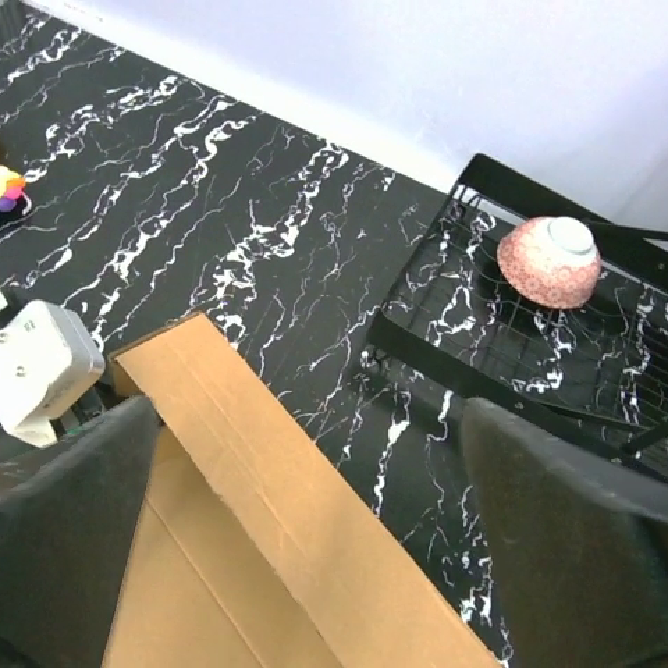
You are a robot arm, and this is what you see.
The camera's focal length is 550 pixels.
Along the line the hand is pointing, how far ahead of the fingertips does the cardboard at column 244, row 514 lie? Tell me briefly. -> That'd be 0.9 inches.
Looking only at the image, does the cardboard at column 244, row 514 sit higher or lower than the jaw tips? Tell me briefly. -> In the image, the cardboard at column 244, row 514 appears lower than the jaw tips.
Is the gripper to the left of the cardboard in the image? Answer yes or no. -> no
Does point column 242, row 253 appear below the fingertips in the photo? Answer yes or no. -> No.
